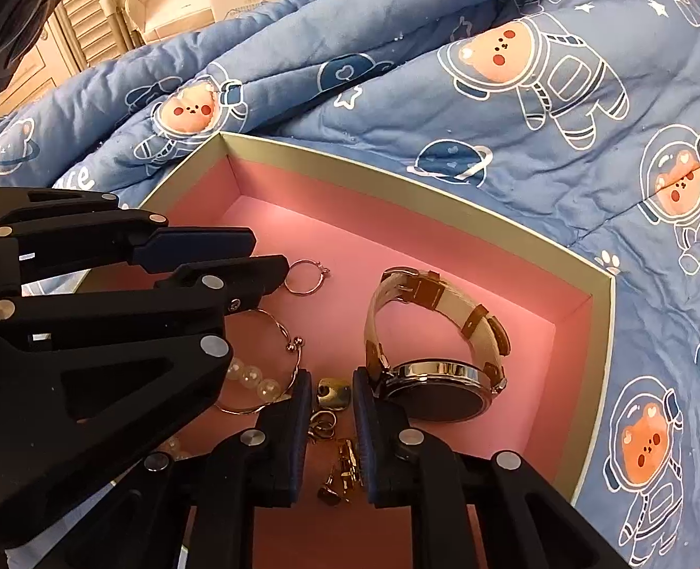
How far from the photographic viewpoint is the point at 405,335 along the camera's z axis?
138mm

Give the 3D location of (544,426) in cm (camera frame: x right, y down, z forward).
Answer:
(8.2, 5.8, 10.5)

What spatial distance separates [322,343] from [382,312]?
3.0 cm

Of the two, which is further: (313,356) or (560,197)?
(560,197)

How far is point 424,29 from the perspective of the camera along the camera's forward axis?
0.506 ft

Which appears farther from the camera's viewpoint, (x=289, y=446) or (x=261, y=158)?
(x=261, y=158)

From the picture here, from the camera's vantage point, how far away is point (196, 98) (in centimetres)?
16.9

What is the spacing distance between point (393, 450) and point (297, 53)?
0.204m

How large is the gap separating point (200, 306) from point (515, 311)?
13.7 cm

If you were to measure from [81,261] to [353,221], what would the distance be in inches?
4.85

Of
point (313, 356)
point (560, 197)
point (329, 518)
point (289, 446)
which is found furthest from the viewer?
point (560, 197)

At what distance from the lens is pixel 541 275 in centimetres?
11.9

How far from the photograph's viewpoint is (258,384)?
128mm

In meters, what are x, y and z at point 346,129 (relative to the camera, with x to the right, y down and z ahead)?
(-0.001, -0.104, 0.196)

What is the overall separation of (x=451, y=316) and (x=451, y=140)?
11.3cm

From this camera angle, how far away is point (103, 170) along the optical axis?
15.8cm

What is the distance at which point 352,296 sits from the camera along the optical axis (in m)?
0.147

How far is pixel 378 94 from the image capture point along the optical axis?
0.173 meters

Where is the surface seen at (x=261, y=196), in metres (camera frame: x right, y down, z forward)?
(-0.051, -0.051, 0.176)

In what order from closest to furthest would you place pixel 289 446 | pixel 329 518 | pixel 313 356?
1. pixel 289 446
2. pixel 329 518
3. pixel 313 356

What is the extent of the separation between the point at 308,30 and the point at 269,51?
0.090ft

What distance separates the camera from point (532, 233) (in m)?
0.106
